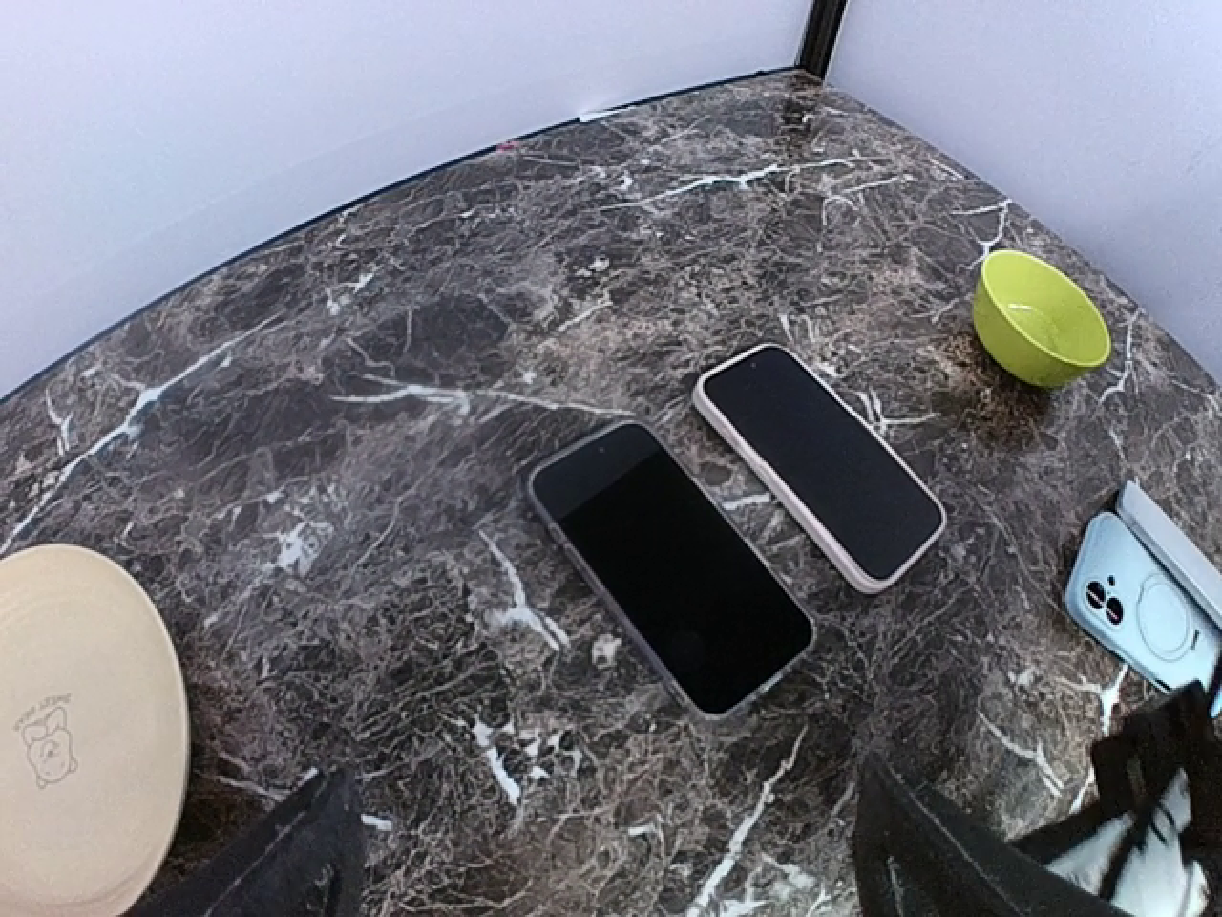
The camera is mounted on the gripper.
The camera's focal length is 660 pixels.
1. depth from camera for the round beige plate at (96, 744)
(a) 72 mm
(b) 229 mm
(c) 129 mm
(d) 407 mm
(b)
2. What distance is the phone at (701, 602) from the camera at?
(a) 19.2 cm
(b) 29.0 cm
(b)
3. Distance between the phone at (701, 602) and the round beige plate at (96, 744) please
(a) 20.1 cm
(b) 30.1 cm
(b)
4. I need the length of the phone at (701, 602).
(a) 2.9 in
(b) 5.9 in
(b)
